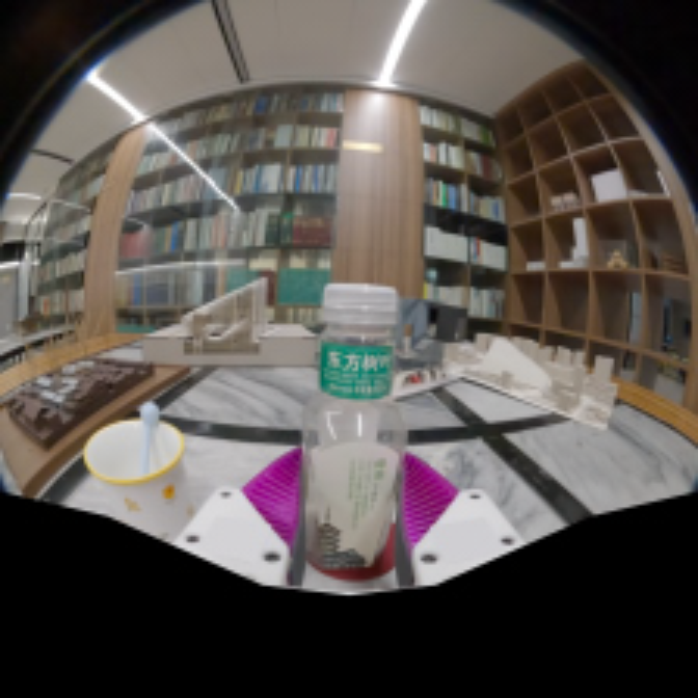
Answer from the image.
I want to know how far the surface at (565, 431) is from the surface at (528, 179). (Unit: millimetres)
2578 millimetres.

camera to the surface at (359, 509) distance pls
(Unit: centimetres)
13.9 centimetres.

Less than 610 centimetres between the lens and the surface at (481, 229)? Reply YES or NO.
YES.

